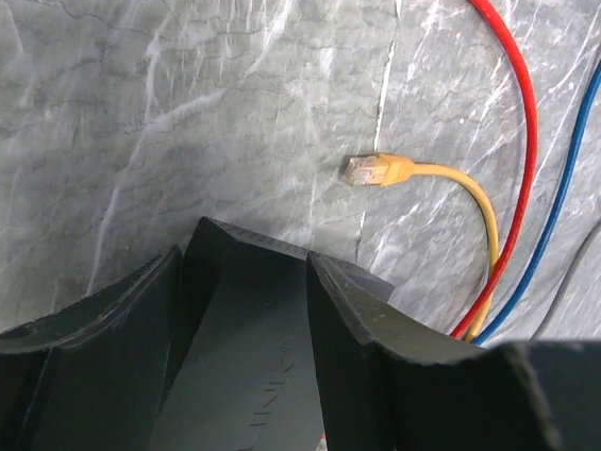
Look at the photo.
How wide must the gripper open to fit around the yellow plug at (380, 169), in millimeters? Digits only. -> 14
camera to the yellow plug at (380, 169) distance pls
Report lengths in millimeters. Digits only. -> 186
